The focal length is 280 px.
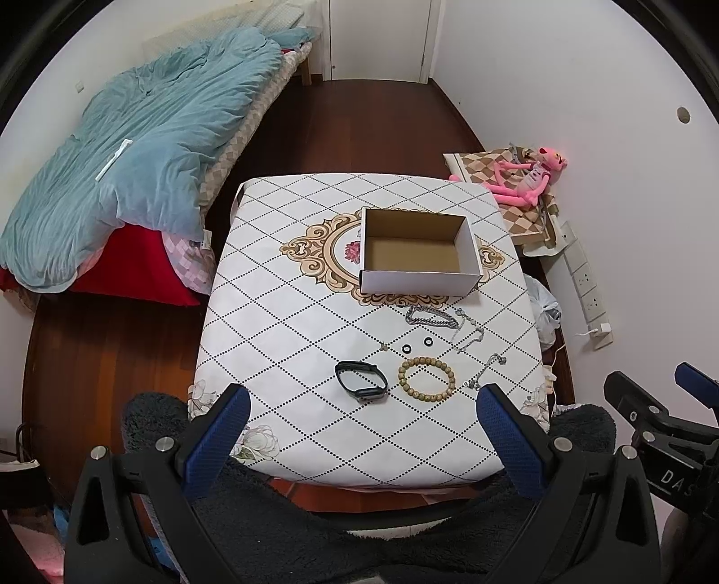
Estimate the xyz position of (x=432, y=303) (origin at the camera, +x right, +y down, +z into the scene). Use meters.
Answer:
(0.116, -0.003, 0.440)

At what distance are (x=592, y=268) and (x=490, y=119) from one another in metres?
1.01

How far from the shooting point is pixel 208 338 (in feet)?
1.30

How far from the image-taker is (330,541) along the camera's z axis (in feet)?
0.84

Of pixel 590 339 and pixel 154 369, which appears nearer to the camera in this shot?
pixel 590 339

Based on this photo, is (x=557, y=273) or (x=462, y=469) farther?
(x=557, y=273)

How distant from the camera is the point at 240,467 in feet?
1.00

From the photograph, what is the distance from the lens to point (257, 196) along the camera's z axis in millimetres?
537

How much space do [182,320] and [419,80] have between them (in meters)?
2.62

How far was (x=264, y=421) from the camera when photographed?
0.35 m

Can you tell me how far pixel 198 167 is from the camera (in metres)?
0.49

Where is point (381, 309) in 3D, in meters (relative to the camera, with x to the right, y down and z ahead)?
(0.031, 0.006, 0.433)

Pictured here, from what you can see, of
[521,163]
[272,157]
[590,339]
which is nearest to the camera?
[590,339]

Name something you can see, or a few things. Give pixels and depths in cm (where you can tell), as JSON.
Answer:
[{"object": "patterned table", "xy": [287, 314], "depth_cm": 42.4}, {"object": "pink plush toy", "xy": [530, 175], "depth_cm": 79.1}, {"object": "black smart band", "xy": [360, 382]}, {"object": "blue quilt", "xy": [135, 148]}, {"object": "wooden bead bracelet", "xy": [426, 378]}, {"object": "silver chain bracelet", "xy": [429, 316]}]

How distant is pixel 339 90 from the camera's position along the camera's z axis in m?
1.74

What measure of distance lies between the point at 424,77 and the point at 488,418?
2.78 m

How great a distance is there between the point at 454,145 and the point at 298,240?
4.703 ft

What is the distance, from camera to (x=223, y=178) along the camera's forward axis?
2.085 ft
